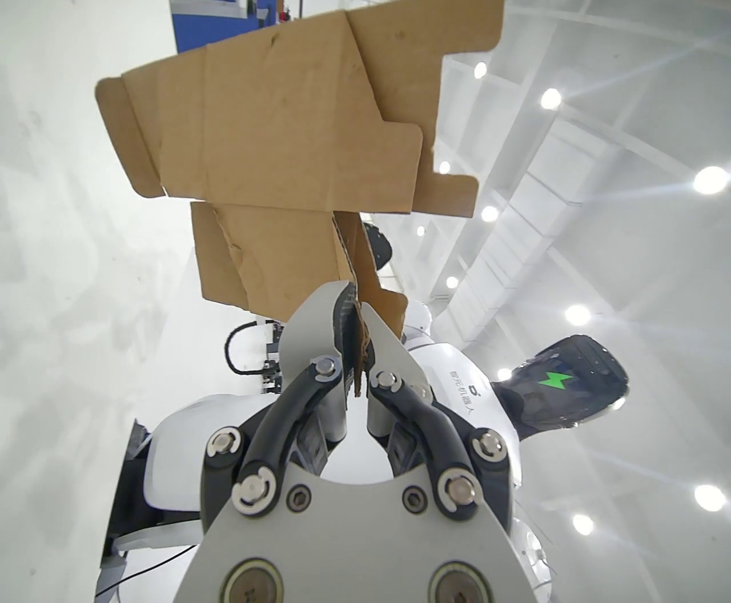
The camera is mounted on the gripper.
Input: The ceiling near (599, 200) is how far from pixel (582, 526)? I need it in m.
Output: I'd say 4.80 m.
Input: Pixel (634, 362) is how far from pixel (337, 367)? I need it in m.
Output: I'd say 4.95 m.
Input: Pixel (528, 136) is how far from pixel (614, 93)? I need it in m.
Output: I'd say 1.30 m.
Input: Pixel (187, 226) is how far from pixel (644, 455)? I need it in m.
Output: I'd say 5.18 m.
